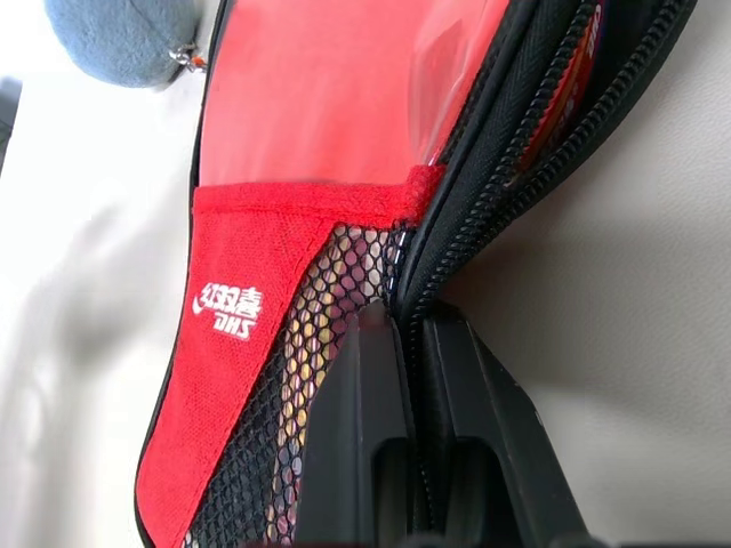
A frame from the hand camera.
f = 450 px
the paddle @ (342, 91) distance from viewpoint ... 5.2 in
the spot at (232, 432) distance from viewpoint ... 5.0 in
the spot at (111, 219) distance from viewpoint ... 13.6 in
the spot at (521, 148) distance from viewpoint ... 2.9 in
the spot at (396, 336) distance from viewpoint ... 2.9 in
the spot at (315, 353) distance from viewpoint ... 4.2 in
